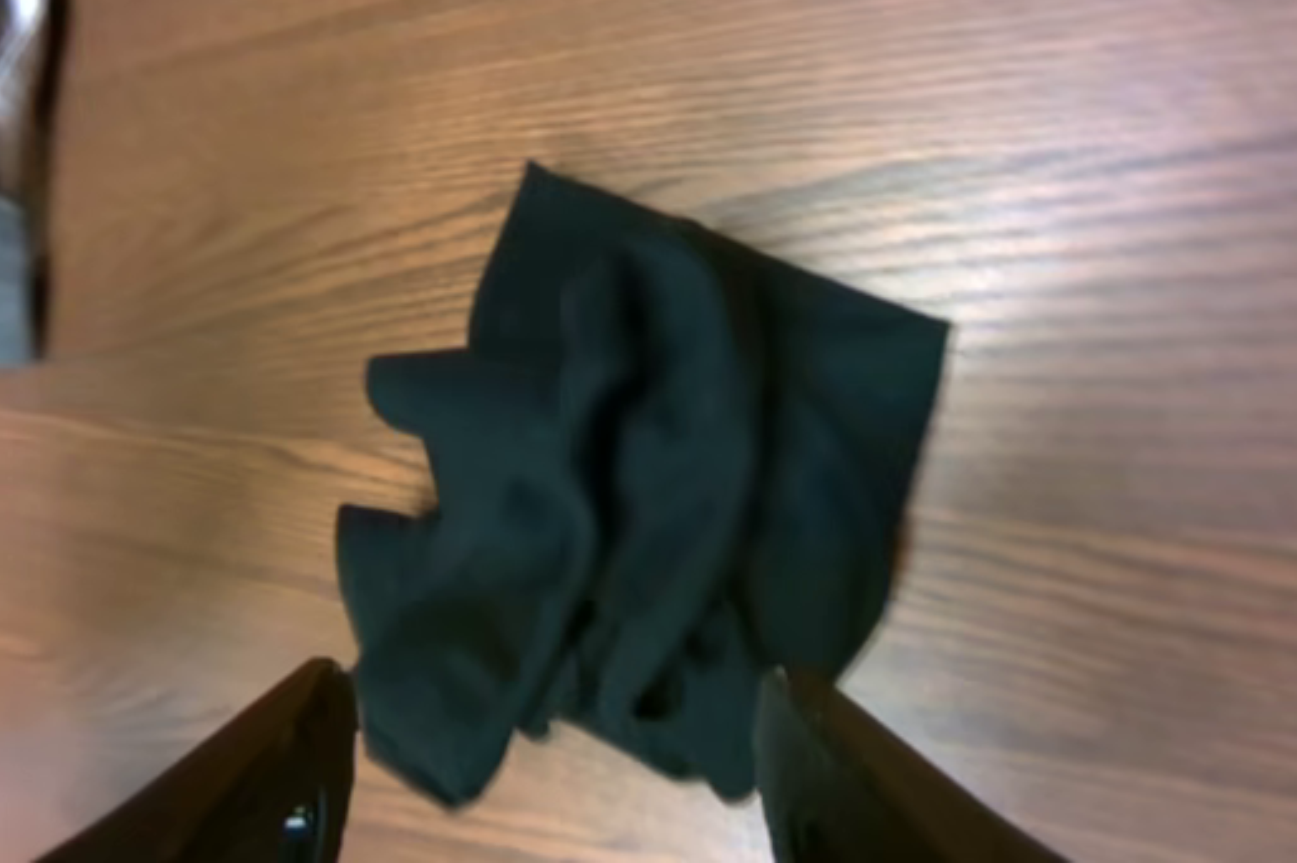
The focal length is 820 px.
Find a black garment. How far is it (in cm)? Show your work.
Position in the image: (669, 422)
Endpoints: (432, 463), (873, 622)
Span in the image = √((873 - 432)² + (622 - 463)²) = 469 px
Real span ≈ 17.5 cm
Distance = focal length × real span / span in the image = 820 × 17.5 / 469 = 30.6 cm
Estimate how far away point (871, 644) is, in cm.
30.0
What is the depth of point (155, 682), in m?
0.51
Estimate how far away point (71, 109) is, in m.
0.50
